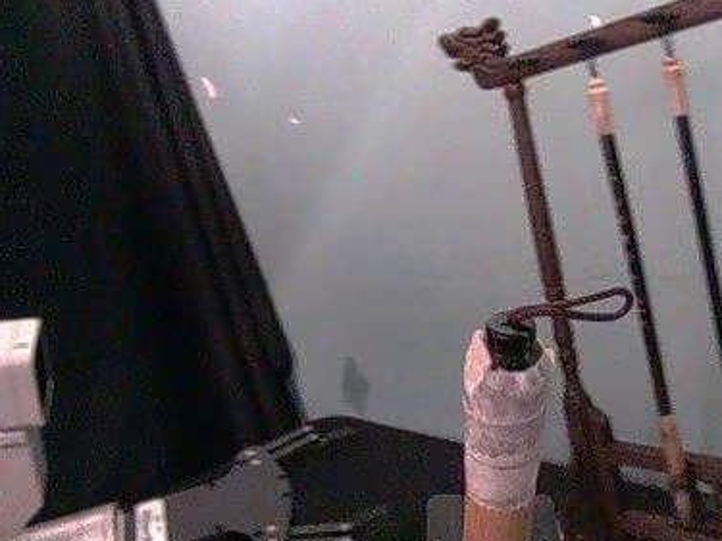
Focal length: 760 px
Input: Which of the point at 488,145 and the point at 445,364 is at the front, depth-wise?
Output: The point at 488,145
Input: Looking at this photo, is the point at 33,135 farther from the camera than the point at 461,87? Yes or no?
Output: Yes
Input: How far is the point at 488,145 located from the point at 24,203? A rough figure will do. Say it as you would aloud.
Output: Five hundred ninety-seven millimetres
Input: checking depth order, the point at 532,18 or the point at 24,203 nearer the camera?
Output: The point at 532,18
Input: Please tell me the depth of the point at 122,526 as seen from the camera. A rough figure will do. Say it as you would aloud.
Output: Four hundred fifty-three millimetres
Input: Now find how far the point at 122,526 is from the point at 445,364. A rough figure will do. Say it as you would aloud.
Output: Four hundred one millimetres
